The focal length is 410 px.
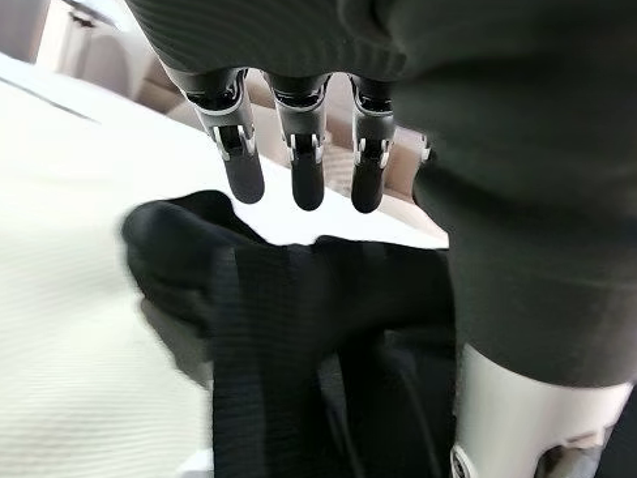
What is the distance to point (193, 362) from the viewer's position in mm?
125

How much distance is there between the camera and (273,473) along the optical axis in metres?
0.083

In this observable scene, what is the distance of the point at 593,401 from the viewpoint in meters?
0.059

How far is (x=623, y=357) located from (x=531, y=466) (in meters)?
0.024

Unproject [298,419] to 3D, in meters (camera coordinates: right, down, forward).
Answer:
(-0.005, 0.042, 0.090)

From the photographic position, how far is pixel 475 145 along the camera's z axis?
55mm

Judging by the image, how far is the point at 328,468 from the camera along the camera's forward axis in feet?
0.281

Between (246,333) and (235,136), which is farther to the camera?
(235,136)

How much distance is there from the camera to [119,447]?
9.8 centimetres

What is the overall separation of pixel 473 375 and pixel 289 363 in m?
0.044

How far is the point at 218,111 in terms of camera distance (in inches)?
5.19

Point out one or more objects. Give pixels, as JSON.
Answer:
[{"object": "dark cloth", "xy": [323, 383]}]

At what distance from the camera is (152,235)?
131mm

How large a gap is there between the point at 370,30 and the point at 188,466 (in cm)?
9.9

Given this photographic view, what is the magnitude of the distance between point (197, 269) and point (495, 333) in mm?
83

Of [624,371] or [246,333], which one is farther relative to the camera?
[246,333]

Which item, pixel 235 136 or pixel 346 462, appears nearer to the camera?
pixel 346 462

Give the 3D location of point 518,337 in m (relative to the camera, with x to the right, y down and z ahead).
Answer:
(0.030, 0.015, 0.058)
